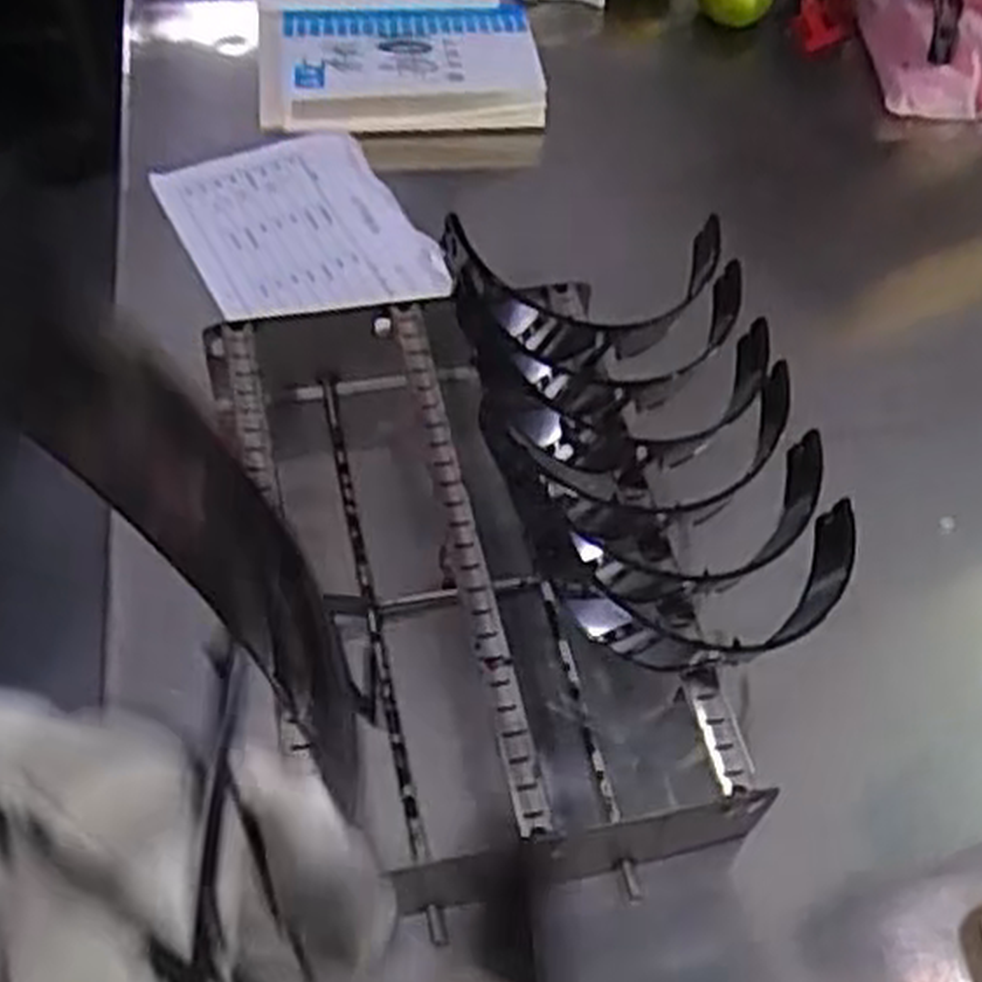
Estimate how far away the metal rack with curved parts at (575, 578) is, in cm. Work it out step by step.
Edges: (447, 218), (737, 839)
True span ≈ 33.2 cm
Apparent span = sqrt((737 - 447)^2 + (839 - 218)^2) = 685 px
Focal length ≈ 1230 px
Distance = focal length * true span / apparent span = 1230 * 33.2 / 685 = 59.6 cm
